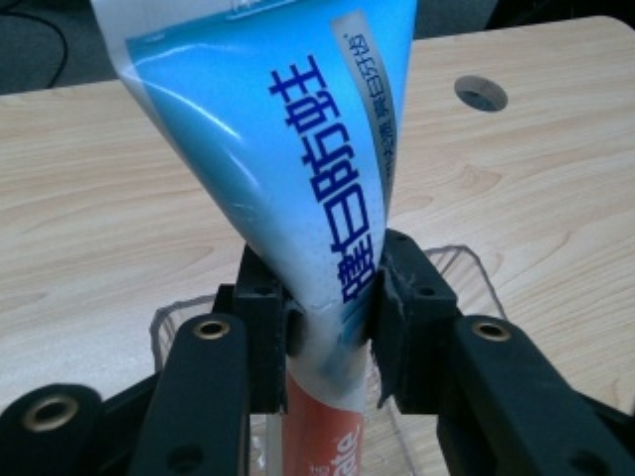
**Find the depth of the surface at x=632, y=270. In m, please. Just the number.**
0.316

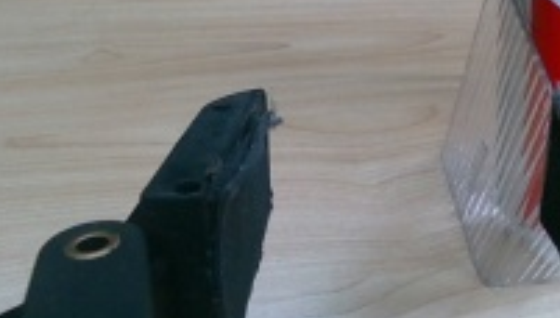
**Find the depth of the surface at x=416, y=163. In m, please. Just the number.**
0.302

